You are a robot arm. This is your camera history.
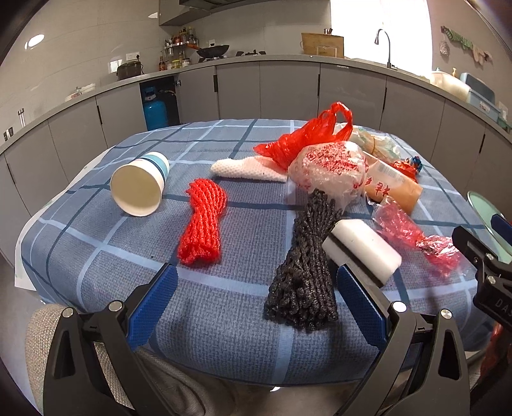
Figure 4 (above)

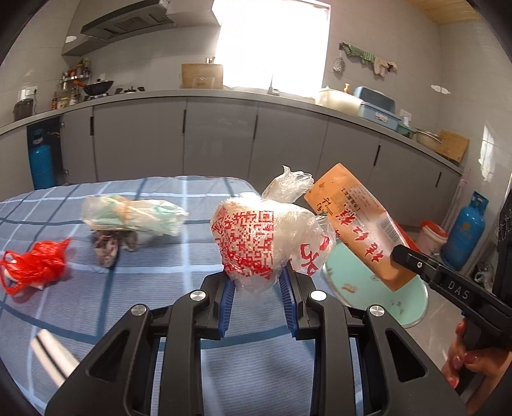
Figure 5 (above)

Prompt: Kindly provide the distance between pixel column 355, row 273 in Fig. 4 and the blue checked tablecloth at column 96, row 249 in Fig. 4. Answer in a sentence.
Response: The direct distance between pixel column 355, row 273 in Fig. 4 and the blue checked tablecloth at column 96, row 249 in Fig. 4 works out to 25.1cm.

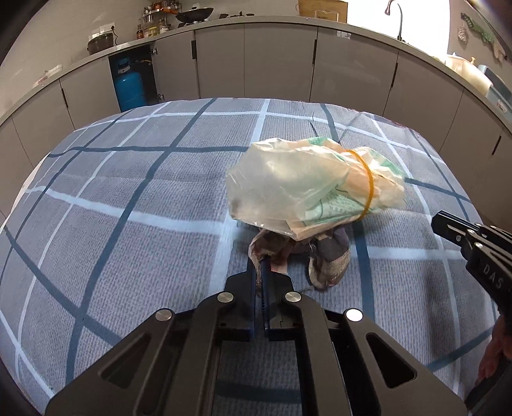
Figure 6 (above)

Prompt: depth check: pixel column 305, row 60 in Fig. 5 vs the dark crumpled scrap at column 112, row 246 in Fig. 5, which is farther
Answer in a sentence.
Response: Of the two, pixel column 305, row 60 in Fig. 5 and the dark crumpled scrap at column 112, row 246 in Fig. 5, the farther is pixel column 305, row 60 in Fig. 5.

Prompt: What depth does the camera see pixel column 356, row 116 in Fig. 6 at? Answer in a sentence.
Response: The range from the camera to pixel column 356, row 116 in Fig. 6 is 29.8cm.

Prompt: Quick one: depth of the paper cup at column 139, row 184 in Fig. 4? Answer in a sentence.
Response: The paper cup at column 139, row 184 in Fig. 4 sits 20.6cm from the camera.

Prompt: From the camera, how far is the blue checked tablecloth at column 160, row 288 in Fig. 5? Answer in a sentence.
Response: The distance from the camera to the blue checked tablecloth at column 160, row 288 in Fig. 5 is 19.8cm.

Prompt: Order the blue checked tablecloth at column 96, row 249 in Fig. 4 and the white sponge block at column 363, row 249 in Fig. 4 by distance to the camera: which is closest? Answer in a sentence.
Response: The blue checked tablecloth at column 96, row 249 in Fig. 4 and the white sponge block at column 363, row 249 in Fig. 4 differ in depth, and the closer of them is the white sponge block.

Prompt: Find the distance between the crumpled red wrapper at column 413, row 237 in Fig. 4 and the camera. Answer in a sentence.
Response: The estimated depth of the crumpled red wrapper at column 413, row 237 in Fig. 4 from the camera is 14.6cm.

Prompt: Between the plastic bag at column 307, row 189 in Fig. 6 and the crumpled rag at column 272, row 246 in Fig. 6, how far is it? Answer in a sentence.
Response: Measured point to point, the crumpled rag at column 272, row 246 in Fig. 6 and the plastic bag at column 307, row 189 in Fig. 6 are 4.2cm apart.

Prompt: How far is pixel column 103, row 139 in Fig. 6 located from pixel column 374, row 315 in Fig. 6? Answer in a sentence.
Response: Taking depth into account, pixel column 103, row 139 in Fig. 6 and pixel column 374, row 315 in Fig. 6 are 43.9cm apart.

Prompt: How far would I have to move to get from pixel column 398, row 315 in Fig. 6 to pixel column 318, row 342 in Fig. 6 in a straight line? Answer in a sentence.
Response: Measured in 3D, the distance from pixel column 398, row 315 in Fig. 6 to pixel column 318, row 342 in Fig. 6 is 10.4cm.

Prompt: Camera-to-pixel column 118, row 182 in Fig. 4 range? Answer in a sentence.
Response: Pixel column 118, row 182 in Fig. 4 has a depth from the camera of 19.6cm.

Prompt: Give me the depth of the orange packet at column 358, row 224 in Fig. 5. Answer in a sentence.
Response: The range from the camera to the orange packet at column 358, row 224 in Fig. 5 is 19.0cm.

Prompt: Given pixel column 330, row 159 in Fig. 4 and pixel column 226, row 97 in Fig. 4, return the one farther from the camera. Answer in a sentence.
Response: Measured from the camera, the farther of pixel column 330, row 159 in Fig. 4 and pixel column 226, row 97 in Fig. 4 is pixel column 226, row 97 in Fig. 4.

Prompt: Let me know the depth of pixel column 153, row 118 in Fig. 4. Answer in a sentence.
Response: Along the camera's viewing axis, pixel column 153, row 118 in Fig. 4 is 148.4cm out.

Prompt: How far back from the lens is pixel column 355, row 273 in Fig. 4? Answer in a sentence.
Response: From where the picture was taken, pixel column 355, row 273 in Fig. 4 is about 9.2cm away.

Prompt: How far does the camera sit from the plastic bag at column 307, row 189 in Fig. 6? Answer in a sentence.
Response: The plastic bag at column 307, row 189 in Fig. 6 lies at roughly 8.9cm from the camera.

